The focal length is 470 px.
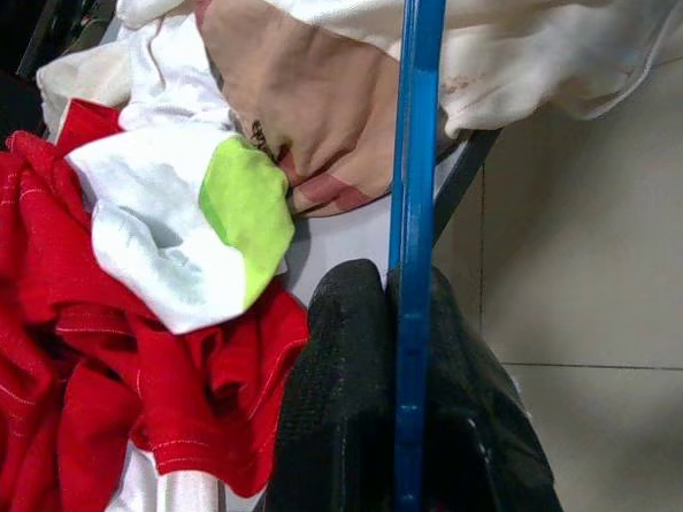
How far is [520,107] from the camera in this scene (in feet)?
0.59

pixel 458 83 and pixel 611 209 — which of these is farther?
pixel 611 209

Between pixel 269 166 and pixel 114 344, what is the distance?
0.374ft

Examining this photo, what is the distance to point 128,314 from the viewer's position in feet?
0.72

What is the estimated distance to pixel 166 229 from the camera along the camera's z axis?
0.799 ft

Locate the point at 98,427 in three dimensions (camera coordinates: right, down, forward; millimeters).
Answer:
(-113, 80, 218)

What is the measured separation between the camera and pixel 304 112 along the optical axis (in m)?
0.23

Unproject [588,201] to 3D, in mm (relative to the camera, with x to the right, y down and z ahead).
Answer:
(482, -105, 907)

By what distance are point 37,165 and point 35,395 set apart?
12.3 centimetres

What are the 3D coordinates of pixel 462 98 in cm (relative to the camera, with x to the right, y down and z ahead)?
(5.1, -6.6, 19.4)

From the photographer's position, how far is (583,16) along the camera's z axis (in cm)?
18.2

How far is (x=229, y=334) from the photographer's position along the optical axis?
0.738ft

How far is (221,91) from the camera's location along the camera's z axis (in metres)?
0.29

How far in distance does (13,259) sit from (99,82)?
0.26 meters

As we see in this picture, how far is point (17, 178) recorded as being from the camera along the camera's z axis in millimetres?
253

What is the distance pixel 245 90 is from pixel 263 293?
114 mm

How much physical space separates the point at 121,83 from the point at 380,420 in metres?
0.45

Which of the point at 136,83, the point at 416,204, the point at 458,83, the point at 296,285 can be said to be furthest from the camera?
the point at 136,83

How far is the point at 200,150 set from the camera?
24.0 cm

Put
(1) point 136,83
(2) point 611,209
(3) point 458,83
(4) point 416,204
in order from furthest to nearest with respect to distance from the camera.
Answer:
(2) point 611,209, (1) point 136,83, (3) point 458,83, (4) point 416,204

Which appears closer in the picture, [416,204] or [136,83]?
[416,204]

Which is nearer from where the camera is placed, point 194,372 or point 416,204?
point 416,204

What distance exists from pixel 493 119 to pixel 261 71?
0.12 metres
